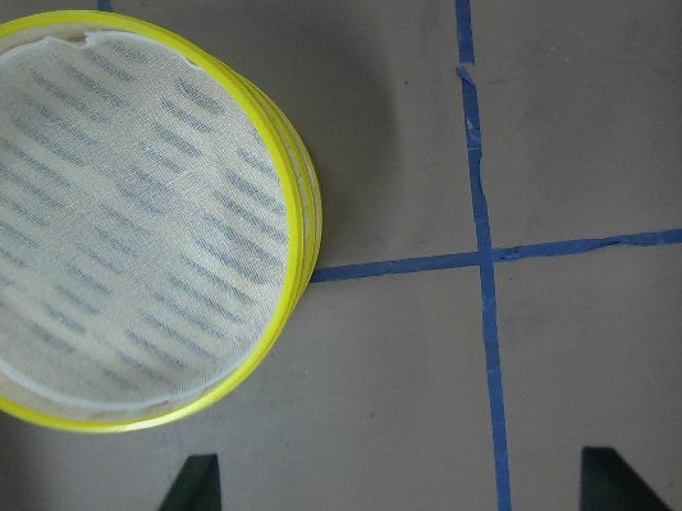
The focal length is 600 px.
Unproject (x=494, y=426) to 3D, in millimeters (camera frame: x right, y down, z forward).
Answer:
(114, 127, 441)

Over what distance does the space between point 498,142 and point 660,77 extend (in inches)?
4.58

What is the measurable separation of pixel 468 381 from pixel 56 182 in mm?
304

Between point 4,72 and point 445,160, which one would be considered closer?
point 4,72

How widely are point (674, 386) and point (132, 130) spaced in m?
0.407

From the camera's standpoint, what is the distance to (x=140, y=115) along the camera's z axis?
0.331 metres

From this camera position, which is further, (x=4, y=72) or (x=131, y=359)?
(x=131, y=359)

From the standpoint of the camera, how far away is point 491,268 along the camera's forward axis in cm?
42.3

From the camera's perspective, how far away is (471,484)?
0.449 m

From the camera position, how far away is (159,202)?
34.0 cm

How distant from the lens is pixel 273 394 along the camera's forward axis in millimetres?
446

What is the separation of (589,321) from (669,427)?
10.2 cm

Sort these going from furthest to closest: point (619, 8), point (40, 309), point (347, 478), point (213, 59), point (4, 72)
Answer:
point (347, 478), point (619, 8), point (40, 309), point (4, 72), point (213, 59)

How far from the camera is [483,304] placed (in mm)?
427

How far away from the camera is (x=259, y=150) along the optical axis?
0.329 m

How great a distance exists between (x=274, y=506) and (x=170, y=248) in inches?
9.19

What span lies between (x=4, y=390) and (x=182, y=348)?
0.315 feet

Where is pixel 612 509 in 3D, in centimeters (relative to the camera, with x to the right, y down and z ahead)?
(5.8, 5.5, 12.7)

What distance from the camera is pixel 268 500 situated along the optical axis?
0.459 meters

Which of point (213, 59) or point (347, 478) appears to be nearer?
point (213, 59)

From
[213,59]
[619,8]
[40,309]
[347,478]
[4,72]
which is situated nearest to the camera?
[213,59]

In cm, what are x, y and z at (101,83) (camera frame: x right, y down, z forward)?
(-13.0, -9.3, 32.4)

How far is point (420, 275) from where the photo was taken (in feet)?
1.398
